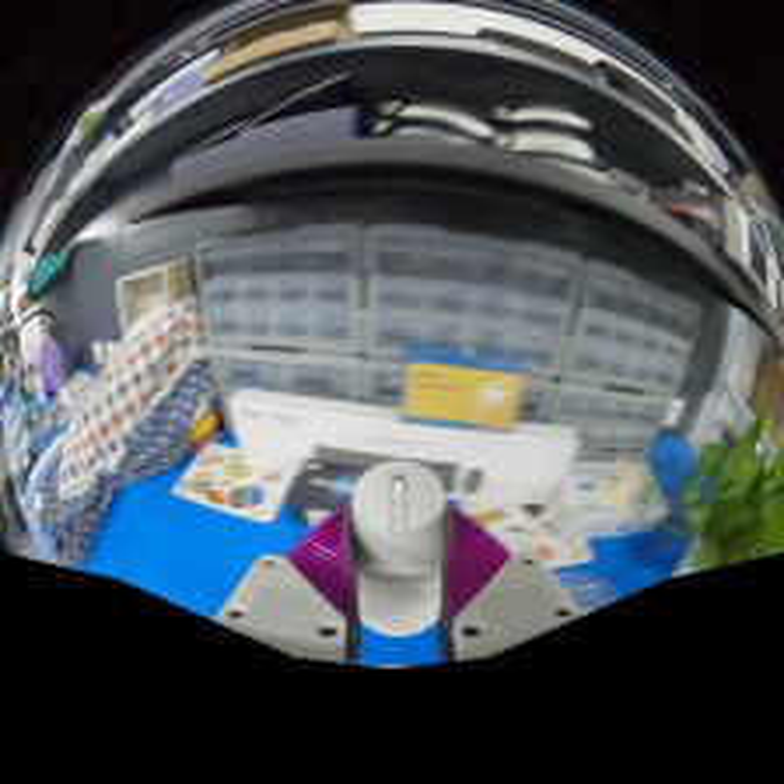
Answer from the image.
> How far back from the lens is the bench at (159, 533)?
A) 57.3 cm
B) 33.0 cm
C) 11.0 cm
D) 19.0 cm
B
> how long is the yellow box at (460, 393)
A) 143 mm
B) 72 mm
A
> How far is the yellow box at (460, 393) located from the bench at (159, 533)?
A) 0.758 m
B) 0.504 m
B
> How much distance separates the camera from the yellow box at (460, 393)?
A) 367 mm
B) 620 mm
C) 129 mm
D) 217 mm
A
